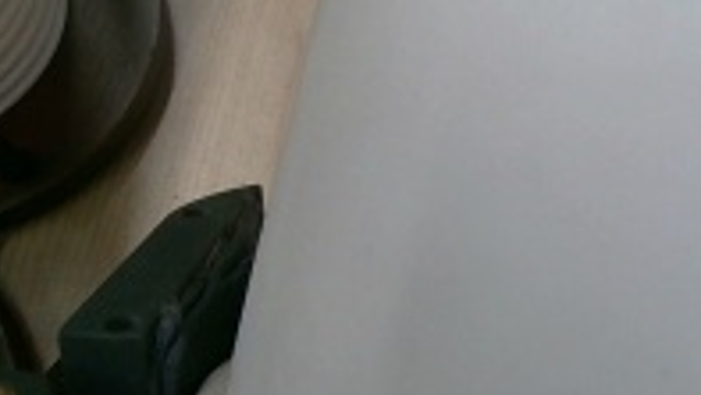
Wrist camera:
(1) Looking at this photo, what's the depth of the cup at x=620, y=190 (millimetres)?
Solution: Somewhere near 50 millimetres.
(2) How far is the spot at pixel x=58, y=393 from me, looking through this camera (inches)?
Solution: Approximately 2.8 inches.
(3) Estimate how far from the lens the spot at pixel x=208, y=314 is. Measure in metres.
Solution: It's about 0.079 metres away.
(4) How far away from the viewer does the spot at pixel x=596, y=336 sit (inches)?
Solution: Roughly 2.0 inches from the viewpoint.
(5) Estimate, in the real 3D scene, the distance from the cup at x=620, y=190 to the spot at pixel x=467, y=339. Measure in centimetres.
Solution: Just about 1.5 centimetres.
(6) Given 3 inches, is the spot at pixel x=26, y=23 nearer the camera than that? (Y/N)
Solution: N
